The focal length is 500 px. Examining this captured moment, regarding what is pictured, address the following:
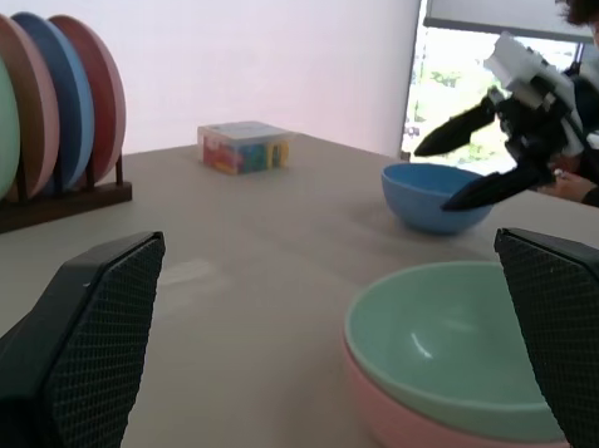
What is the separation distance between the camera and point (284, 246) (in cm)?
50.2

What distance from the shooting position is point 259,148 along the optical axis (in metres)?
0.763

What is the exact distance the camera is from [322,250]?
0.495 metres

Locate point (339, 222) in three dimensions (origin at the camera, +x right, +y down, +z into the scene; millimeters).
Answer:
(45, -1, 565)

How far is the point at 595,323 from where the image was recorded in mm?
73

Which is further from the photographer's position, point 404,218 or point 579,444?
point 404,218

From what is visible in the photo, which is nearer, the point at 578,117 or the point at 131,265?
the point at 131,265

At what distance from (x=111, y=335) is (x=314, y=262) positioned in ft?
1.306

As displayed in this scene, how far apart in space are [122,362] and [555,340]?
71mm

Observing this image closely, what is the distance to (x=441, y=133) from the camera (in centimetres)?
45.5

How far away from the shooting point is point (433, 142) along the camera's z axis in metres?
0.458

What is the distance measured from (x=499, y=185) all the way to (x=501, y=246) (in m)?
0.344

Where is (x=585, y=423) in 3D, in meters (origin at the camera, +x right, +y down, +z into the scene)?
(0.043, 0.030, 0.076)

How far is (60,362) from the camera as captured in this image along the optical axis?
0.060 metres

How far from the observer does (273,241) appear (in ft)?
1.675

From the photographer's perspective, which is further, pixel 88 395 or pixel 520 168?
pixel 520 168

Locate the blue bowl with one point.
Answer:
(431, 197)

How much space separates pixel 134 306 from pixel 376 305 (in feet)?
0.768
